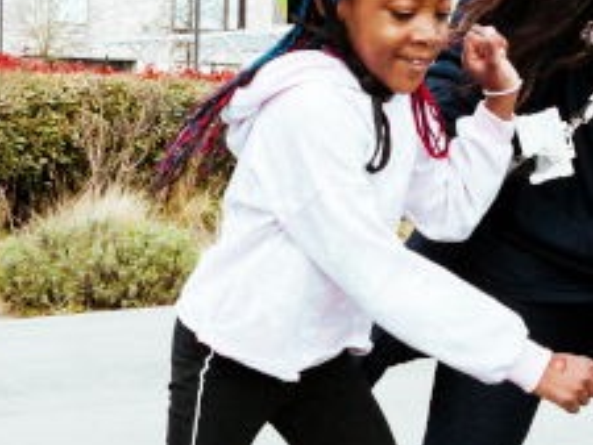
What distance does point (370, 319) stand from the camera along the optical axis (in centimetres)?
237

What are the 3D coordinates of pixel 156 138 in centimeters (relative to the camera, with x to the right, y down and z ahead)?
(-96, -59, 1077)

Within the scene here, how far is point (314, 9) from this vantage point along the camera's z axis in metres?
2.27

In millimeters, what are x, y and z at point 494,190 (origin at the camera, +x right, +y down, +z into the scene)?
(311, -50, 2415)

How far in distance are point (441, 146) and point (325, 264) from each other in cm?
35

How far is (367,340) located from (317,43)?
46 cm

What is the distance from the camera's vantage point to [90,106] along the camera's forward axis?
413 inches

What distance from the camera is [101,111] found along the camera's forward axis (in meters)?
10.5

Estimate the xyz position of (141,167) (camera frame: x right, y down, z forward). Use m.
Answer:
(-1.06, -0.38, 10.62)

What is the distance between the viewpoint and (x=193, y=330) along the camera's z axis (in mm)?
2296

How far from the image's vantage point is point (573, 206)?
95.5 inches

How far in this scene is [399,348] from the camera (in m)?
2.59

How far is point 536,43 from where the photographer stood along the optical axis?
2449mm

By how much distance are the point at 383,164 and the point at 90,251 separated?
5916 millimetres

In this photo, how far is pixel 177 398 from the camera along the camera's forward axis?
2343 mm
